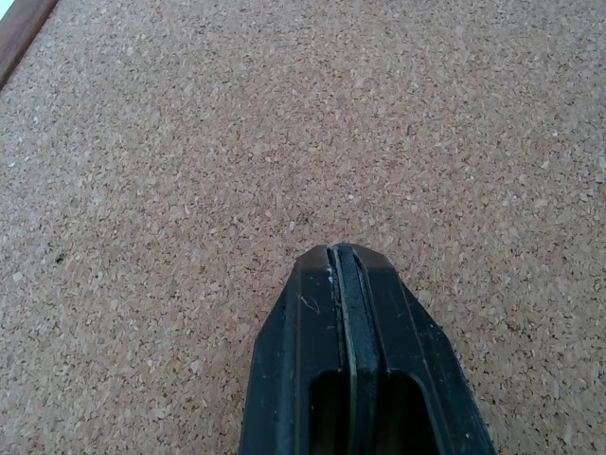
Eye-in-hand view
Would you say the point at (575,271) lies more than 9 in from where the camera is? no
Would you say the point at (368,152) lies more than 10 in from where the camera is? no
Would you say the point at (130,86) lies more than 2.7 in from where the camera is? yes
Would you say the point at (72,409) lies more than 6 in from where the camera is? no
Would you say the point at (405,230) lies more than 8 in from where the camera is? no
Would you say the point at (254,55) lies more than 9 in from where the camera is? no
